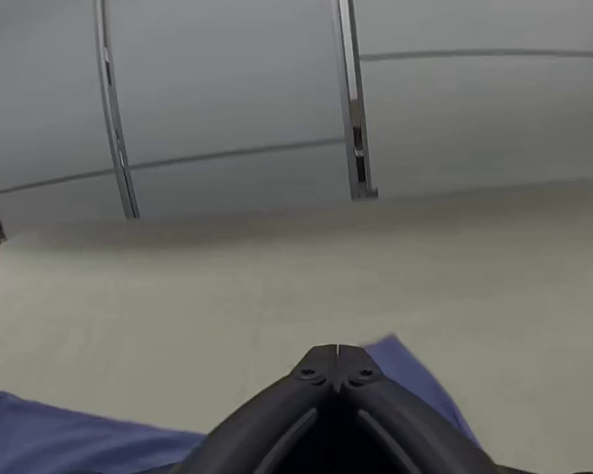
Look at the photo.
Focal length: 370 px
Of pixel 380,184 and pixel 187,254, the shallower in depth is pixel 187,254.
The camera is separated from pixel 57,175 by 1.6 m.
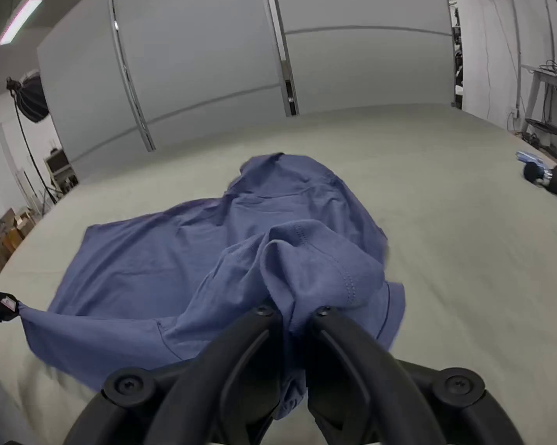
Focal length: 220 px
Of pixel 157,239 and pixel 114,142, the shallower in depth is pixel 157,239.
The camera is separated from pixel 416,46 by 0.9 m.
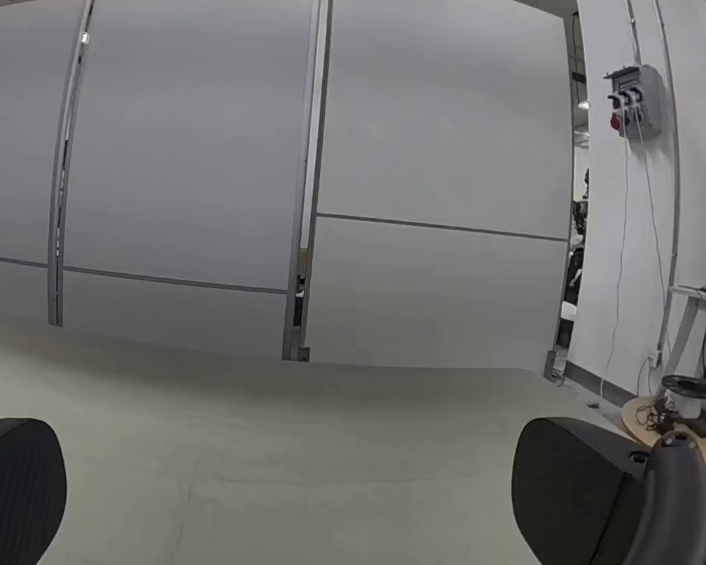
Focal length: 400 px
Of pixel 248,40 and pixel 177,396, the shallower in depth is pixel 177,396.
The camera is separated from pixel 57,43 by 1.2 m.
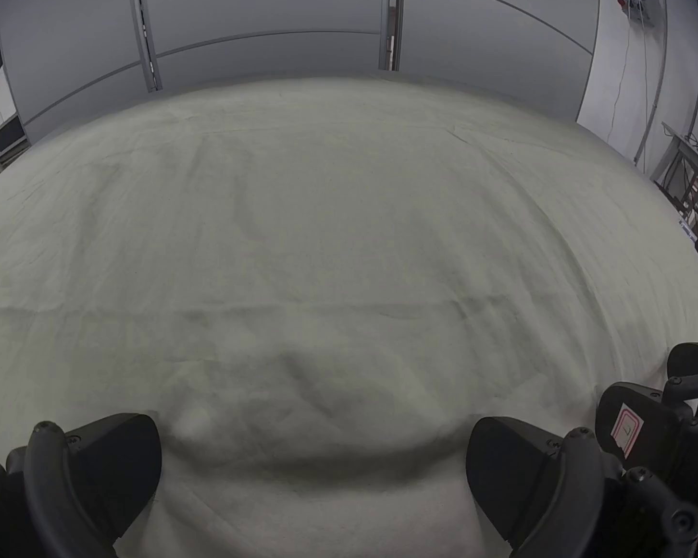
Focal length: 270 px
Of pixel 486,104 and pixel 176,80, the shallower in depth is pixel 486,104.
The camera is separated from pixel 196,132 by 0.2 m.
